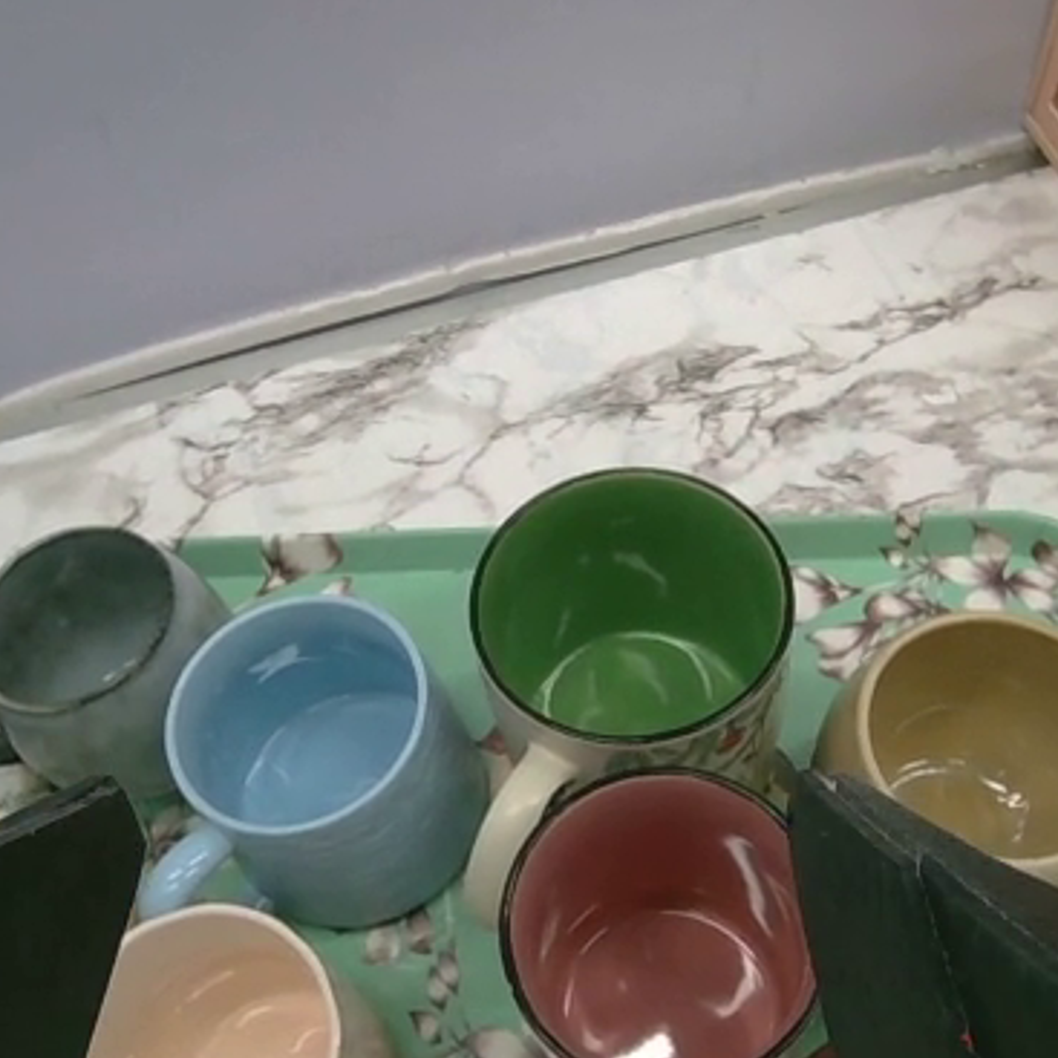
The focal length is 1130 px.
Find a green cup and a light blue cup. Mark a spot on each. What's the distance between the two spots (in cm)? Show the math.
Green cup: at (629, 592), depth ≈ 42.5 cm
Light blue cup: at (327, 765), depth ≈ 44.9 cm
Difference across the image ≈ 13.5 cm
Depth difference = 44.9 - 42.5 = 2.4 cm
Distance = sqrt(difference across the image^2 + depth difference^2) = sqrt(13.5^2 + 2.4^2) = 13.7 cm
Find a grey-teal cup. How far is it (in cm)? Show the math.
Pixel: (85, 635)
Edge pixels: (27, 764), (105, 529)
Size in pixels = sqrt((105 - 27)^2 + (764 - 529)^2) = 248 px
Real size ≈ 9.2 cm
Distance = focal length * real size / size in pixels = 1130 * 9.2 / 248 = 41.9 cm
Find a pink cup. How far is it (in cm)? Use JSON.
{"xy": [650, 932], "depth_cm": 40.0}
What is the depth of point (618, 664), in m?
0.447
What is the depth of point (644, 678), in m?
0.445
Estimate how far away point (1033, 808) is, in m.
0.393
